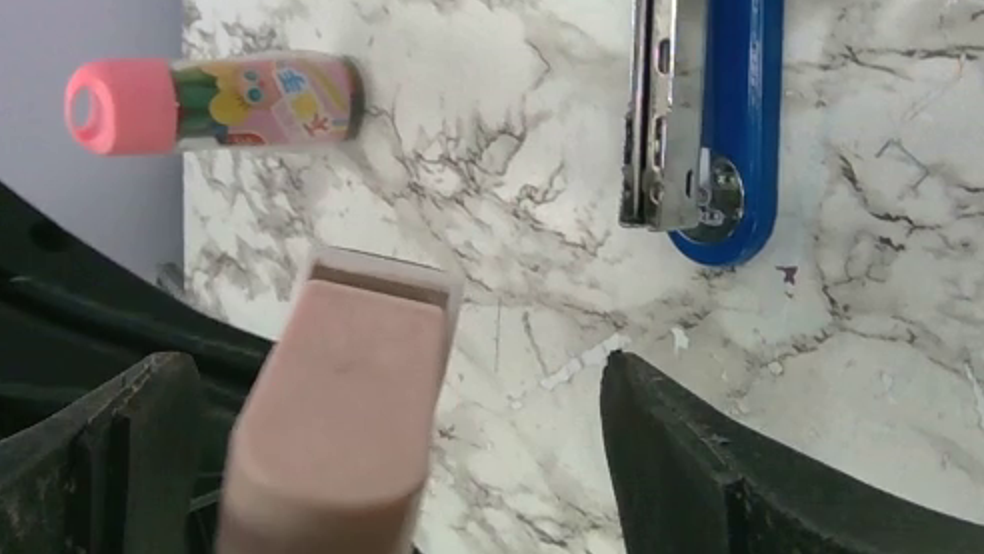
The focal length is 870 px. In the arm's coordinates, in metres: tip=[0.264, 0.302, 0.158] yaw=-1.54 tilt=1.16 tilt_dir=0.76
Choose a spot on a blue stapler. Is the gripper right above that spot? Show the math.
Blue stapler: at (697, 195)
Going straight down, the gripper lands at: (868, 292)
Gap right in the picture ≈ -0.036 m
Gap up in the picture ≈ 0.025 m
Picture right, in the arm's axes = (cos(yaw), sin(yaw)) = (cos(-1.54), sin(-1.54)) = (0.031, -1.000)
Picture up, in the arm's axes = (-sin(yaw), cos(yaw)) = (1.000, 0.031)
Move = gap right × picture right + gap up × picture up = -0.036 × (0.031, -1.000) + 0.025 × (1.000, 0.031) = (0.024, 0.037) m
Target = tip + move = (0.264, 0.302) + (0.024, 0.037) = (0.288, 0.339) m
Length of the move = √(0.024² + 0.037²) = 0.044 m
Lined up (within 0.02 m)? 0.044 ≥ 0.02, so no
